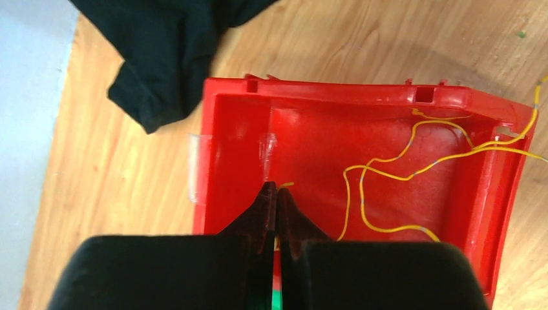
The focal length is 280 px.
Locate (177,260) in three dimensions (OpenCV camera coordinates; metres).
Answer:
(-0.012, 0.012, 0.032)

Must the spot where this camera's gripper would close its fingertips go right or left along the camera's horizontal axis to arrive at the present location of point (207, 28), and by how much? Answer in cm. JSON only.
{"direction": "left", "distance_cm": 5.2}

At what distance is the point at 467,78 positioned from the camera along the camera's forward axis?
180 mm

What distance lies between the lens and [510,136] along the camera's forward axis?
0.451 ft

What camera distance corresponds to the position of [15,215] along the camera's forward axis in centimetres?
38.9

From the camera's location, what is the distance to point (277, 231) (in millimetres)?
91

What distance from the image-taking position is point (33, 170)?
0.380 meters

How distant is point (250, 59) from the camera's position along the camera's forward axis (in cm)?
24.4

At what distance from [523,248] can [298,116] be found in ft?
0.572

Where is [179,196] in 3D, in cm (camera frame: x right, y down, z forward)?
(-10.5, 4.0, 29.3)

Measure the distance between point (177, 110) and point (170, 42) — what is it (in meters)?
0.057

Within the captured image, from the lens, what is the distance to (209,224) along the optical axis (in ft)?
0.603

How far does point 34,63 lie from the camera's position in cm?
32.4

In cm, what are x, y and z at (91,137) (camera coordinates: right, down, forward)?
(-23.4, -2.6, 34.5)

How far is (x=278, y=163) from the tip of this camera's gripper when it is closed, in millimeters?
90

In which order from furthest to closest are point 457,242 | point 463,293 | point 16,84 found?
point 16,84, point 457,242, point 463,293

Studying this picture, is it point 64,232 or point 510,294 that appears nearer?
point 510,294

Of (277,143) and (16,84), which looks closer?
(277,143)

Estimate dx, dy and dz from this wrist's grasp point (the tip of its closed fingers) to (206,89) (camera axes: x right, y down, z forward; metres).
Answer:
(-0.044, -0.060, 0.022)

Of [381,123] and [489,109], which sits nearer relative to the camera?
[489,109]

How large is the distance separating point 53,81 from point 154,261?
0.431m

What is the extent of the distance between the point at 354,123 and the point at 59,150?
0.395 metres

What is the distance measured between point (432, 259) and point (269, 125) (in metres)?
0.208

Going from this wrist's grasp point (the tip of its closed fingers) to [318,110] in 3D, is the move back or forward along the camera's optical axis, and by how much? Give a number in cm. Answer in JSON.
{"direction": "forward", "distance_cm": 6.3}

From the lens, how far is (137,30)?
202mm

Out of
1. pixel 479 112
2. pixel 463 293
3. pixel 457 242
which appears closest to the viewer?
pixel 463 293
